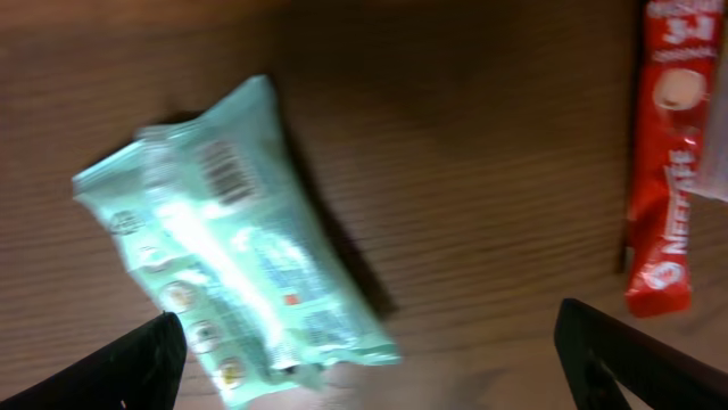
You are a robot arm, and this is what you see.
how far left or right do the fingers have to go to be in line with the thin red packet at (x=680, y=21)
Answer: 0.126 meters to the right.
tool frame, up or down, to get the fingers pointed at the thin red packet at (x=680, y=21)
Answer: Up.
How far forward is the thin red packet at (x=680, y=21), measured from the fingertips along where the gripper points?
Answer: 0.091 meters.
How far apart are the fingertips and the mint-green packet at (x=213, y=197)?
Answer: 0.076 meters.
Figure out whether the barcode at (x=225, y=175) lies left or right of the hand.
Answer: Left.
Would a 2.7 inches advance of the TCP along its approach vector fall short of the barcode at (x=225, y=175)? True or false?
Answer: False.
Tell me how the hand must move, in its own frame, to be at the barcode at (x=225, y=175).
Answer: 0.049 meters to the left / 0.025 meters up / 0.054 meters forward.
